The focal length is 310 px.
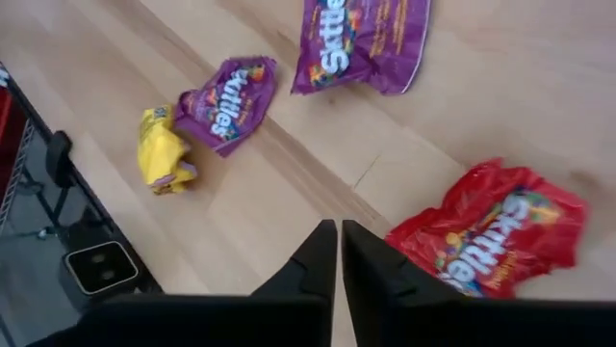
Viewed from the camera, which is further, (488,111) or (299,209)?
(299,209)

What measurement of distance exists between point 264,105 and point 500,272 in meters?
0.158

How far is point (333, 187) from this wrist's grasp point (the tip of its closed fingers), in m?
0.080

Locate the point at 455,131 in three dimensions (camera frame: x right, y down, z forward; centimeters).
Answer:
(7.3, -2.2, 15.4)

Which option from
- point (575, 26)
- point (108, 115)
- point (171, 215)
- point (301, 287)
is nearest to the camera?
point (301, 287)

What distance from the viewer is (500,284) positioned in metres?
0.134

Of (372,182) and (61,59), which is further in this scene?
(61,59)

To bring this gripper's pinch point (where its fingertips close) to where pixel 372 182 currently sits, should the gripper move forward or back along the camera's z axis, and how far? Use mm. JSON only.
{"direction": "forward", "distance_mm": 67}

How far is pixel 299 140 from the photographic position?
19.7 centimetres

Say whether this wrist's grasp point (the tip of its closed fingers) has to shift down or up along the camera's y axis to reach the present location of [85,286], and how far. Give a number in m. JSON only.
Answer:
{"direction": "down", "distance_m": 0.068}

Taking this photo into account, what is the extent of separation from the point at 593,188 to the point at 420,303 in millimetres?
127

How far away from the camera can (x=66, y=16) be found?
0.317 metres

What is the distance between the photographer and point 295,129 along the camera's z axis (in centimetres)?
19.8

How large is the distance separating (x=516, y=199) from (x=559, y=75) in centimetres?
5.6

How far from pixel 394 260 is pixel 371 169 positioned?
0.107 m

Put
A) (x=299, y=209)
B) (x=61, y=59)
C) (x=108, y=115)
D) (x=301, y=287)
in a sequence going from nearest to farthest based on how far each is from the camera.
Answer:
(x=301, y=287), (x=299, y=209), (x=108, y=115), (x=61, y=59)

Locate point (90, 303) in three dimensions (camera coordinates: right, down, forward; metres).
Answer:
(-0.167, 0.098, 0.237)

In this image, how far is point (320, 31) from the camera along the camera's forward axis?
0.170 meters

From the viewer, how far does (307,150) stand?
194mm

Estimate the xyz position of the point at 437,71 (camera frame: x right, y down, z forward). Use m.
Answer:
(0.065, -0.052, 0.156)

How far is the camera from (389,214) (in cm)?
17.3

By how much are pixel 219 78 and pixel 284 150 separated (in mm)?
64

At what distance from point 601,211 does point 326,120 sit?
13.4 cm

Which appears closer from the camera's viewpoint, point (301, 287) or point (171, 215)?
point (301, 287)

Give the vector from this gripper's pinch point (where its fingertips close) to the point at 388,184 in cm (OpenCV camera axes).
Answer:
(3.3, -1.3, 6.3)

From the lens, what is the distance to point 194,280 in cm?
25.1

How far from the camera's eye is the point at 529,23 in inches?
5.39
